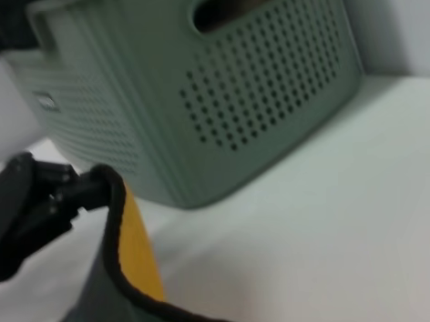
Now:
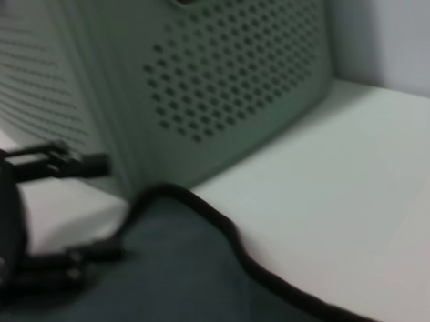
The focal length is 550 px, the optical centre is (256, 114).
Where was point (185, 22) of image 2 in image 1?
[211, 49]
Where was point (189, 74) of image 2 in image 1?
[220, 92]
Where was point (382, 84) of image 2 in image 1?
[409, 72]
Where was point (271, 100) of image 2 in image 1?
[299, 104]
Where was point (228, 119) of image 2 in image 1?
[260, 126]
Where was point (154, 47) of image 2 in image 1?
[186, 75]
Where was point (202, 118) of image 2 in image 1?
[236, 129]
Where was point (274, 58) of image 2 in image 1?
[298, 66]
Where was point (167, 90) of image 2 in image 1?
[202, 109]
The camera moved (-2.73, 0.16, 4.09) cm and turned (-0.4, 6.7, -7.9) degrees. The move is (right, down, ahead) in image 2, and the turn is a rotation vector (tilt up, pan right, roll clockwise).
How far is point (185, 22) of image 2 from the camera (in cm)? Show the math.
In image 1: (211, 49)
Lens distortion: small
Corrected for the turn = (211, 49) rotated by (0.4, -6.7, 7.9) degrees = (155, 34)
Disparity in x = 155 - 185 = -30 px
Pixels from centre = 155 - 256 = -101 px
Depth = (focal length · move right - pixels from centre · move ahead) / disparity = (550 · (-2.73) - (-101) · 4.09) / (-30) = (-1501.5 - (-413.09)) / (-30) = -1088.41 / (-30) = 36.3 cm
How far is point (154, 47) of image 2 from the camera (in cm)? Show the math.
In image 1: (186, 75)
Lens distortion: small
Corrected for the turn = (186, 75) rotated by (0.4, -6.7, 7.9) degrees = (126, 56)
Disparity in x = 126 - 154 = -28 px
Pixels from centre = 126 - 256 = -130 px
Depth = (focal length · move right - pixels from centre · move ahead) / disparity = (550 · (-2.73) - (-130) · 4.09) / (-28) = (-1501.5 - (-531.7)) / (-28) = -969.8 / (-28) = 34.6 cm
